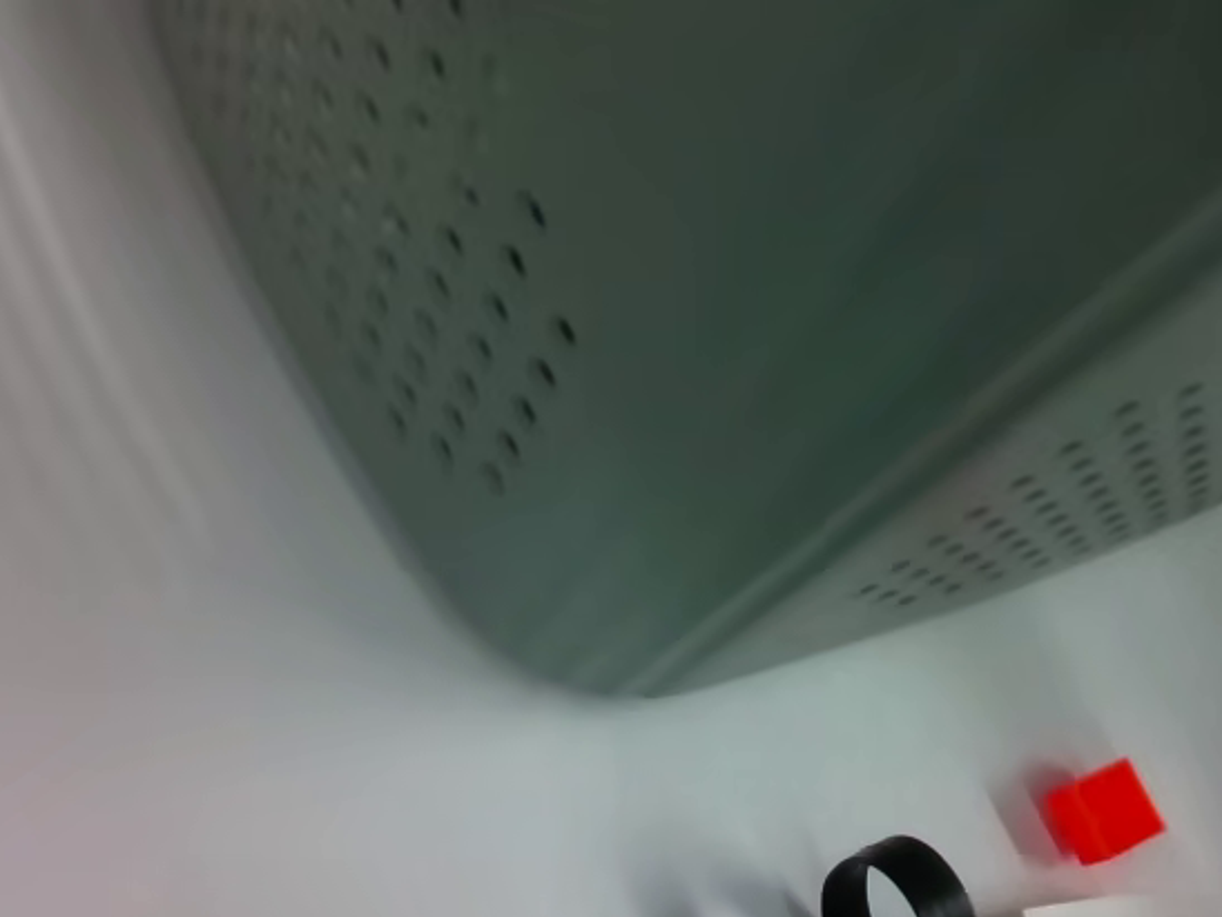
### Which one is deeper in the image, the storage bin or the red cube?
the red cube

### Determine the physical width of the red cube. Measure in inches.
roughly 0.8 inches

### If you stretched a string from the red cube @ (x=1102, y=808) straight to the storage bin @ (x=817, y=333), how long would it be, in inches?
roughly 6.6 inches

